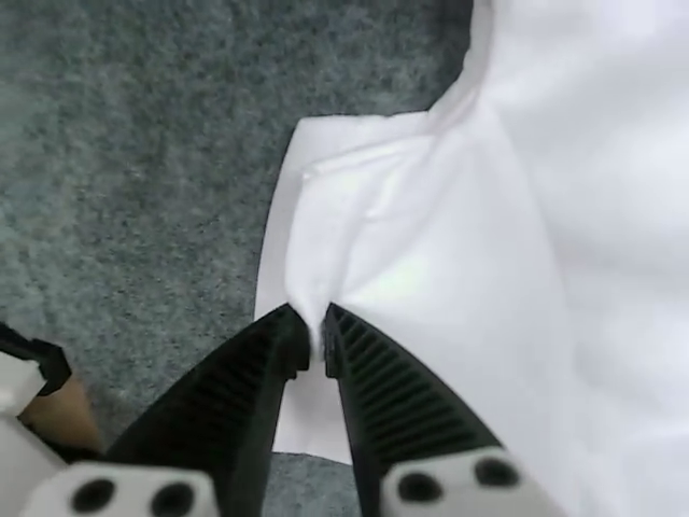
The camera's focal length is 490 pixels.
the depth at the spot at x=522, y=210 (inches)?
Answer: Approximately 4.8 inches.
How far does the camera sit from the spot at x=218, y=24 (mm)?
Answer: That's 110 millimetres.
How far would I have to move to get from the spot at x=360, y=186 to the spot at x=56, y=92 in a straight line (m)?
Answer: The distance is about 0.077 metres.
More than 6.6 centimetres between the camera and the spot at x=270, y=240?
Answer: yes
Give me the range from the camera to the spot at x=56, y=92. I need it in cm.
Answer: It's 11.8 centimetres away.
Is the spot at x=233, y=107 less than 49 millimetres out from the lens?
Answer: no
